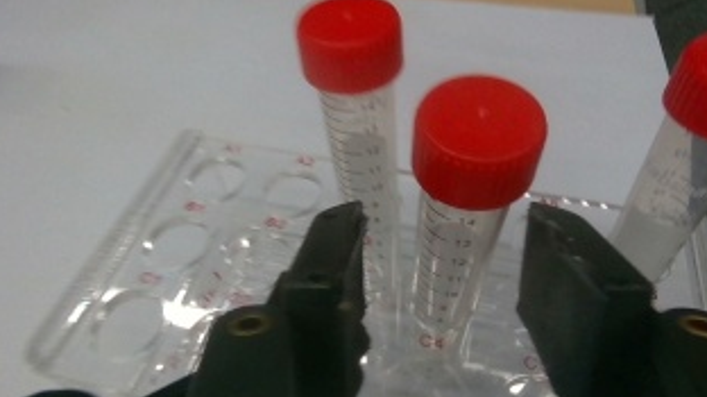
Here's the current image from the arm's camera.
Before I do anything, I need to know how wide the red cap at x=481, y=119 is. Use cm. Tell me briefly.
=> Roughly 1.9 centimetres.
The red cap at x=481, y=119 is how far from the camera (cm)? Answer in a sentence.
=> It's 7.5 centimetres away.
